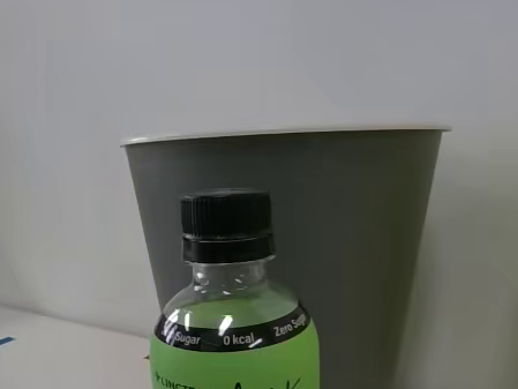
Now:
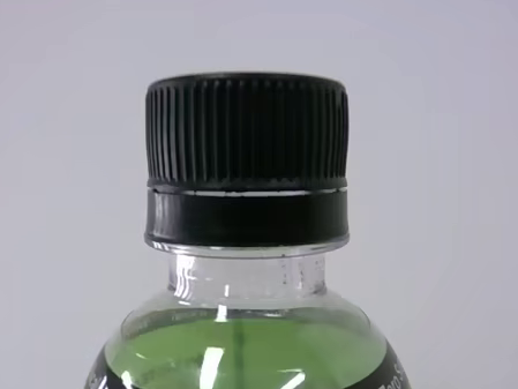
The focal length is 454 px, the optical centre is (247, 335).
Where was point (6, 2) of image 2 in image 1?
out of view
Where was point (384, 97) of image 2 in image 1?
out of view
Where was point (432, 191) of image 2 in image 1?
out of view
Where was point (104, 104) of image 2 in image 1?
out of view
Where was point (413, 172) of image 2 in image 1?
out of view
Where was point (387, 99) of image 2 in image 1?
out of view
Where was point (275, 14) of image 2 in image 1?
out of view
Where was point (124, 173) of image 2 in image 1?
out of view
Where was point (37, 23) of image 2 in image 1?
out of view
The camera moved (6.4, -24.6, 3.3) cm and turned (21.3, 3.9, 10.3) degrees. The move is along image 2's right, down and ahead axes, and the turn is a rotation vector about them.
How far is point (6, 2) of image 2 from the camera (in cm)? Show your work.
Same point in image 1: out of view, so can't triangulate
Estimated depth ≈ 35.5 cm
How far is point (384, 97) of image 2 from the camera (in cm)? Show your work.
Same point in image 1: out of view, so can't triangulate
Estimated depth ≈ 29.1 cm
